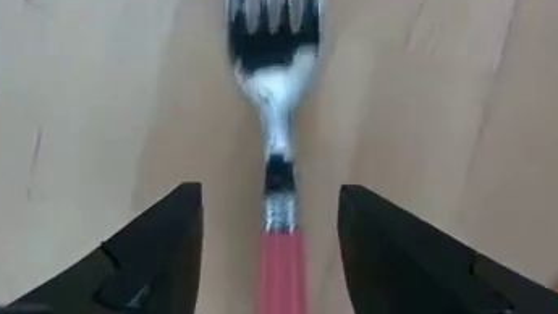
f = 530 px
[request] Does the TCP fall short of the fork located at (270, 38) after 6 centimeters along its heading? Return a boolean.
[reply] false
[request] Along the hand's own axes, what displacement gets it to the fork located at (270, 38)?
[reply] right 0.6 centimeters, then up 2.7 centimeters, then forward 4.8 centimeters
